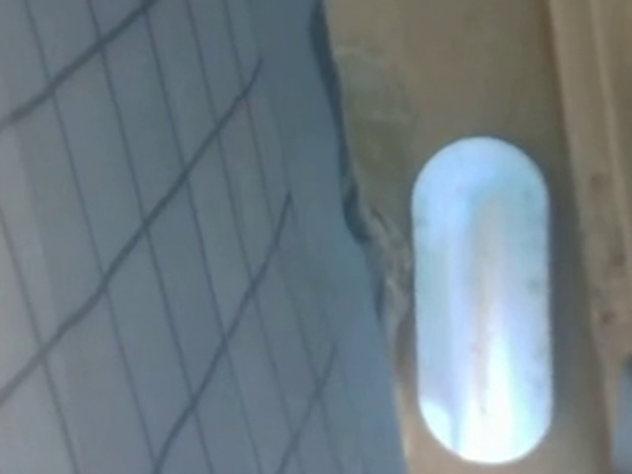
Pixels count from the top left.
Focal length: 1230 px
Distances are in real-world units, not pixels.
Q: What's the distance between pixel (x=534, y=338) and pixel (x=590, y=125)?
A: 2.6 cm
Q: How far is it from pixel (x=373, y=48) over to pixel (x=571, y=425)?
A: 5.1 cm
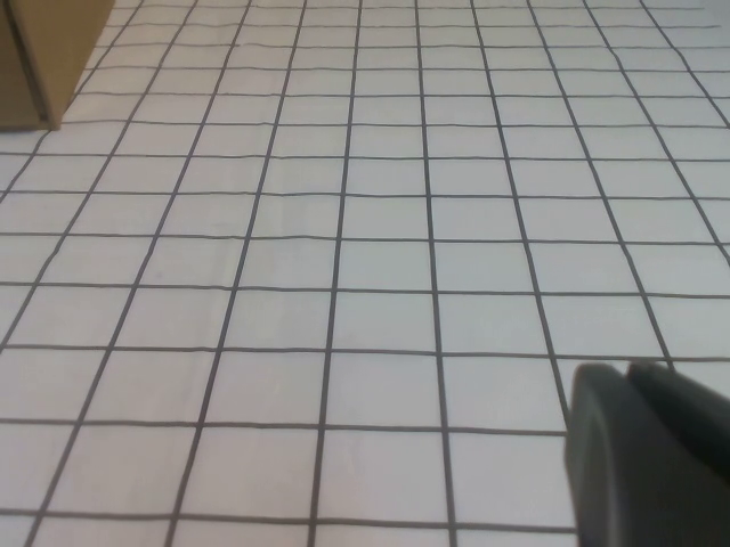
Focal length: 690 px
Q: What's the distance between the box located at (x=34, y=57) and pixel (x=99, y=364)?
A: 21.0 cm
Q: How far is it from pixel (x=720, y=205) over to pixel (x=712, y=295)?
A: 7.6 cm
